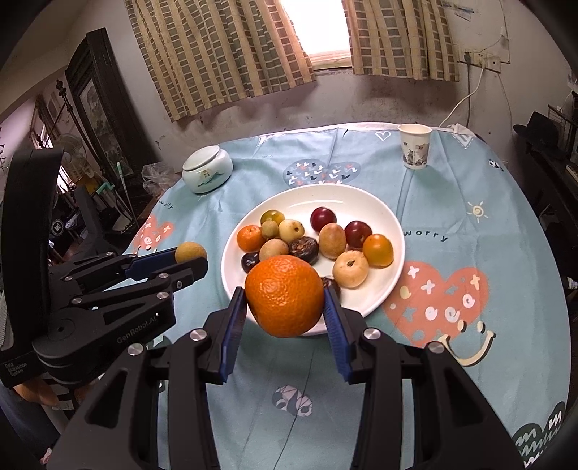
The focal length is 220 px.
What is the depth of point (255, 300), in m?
0.11
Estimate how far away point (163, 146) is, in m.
1.36
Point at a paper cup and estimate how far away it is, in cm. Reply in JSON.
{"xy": [414, 136], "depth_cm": 33.3}
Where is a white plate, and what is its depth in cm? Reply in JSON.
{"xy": [350, 203], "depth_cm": 34.3}
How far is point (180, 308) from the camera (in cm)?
31.3
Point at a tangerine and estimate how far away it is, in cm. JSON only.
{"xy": [284, 289], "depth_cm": 10.3}
